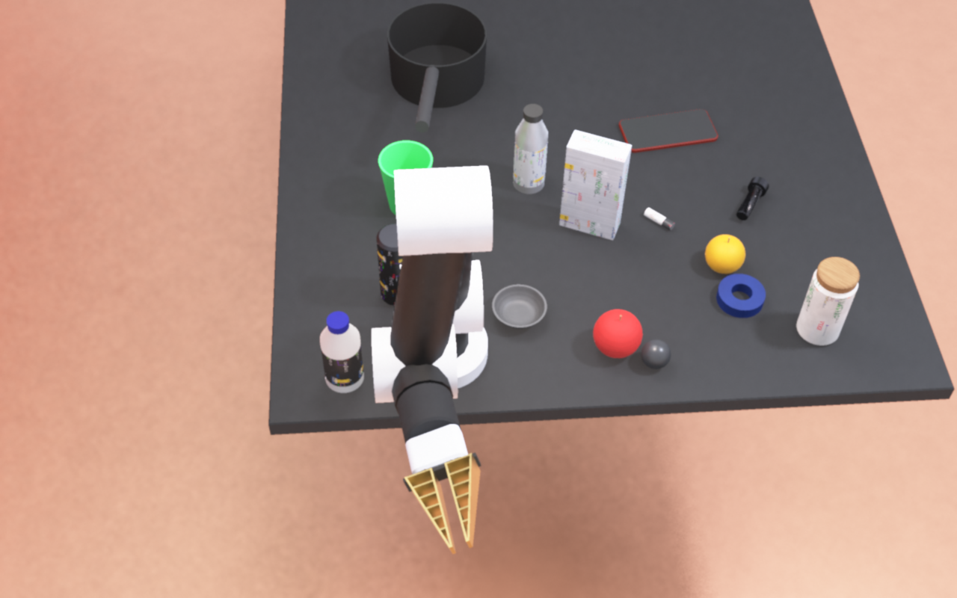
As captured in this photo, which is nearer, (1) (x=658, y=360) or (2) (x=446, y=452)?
(2) (x=446, y=452)

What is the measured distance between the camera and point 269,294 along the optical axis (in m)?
2.944

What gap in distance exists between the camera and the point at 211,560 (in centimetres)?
251.5

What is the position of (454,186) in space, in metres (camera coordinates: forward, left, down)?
(1.422, 0.028, -0.128)

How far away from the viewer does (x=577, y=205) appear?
6.350 ft

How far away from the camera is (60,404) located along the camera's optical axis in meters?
2.745

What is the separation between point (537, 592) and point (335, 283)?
901mm

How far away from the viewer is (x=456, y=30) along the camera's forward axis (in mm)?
2216

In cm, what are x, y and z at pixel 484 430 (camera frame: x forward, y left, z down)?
(271.6, -1.4, 28.7)

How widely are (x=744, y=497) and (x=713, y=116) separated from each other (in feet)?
2.900

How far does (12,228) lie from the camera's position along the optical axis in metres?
3.064

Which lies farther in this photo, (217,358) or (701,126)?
(217,358)

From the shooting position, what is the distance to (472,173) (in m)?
1.435

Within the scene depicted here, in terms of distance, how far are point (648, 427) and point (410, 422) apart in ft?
4.142

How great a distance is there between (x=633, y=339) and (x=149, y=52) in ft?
7.122

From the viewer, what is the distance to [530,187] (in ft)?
6.612
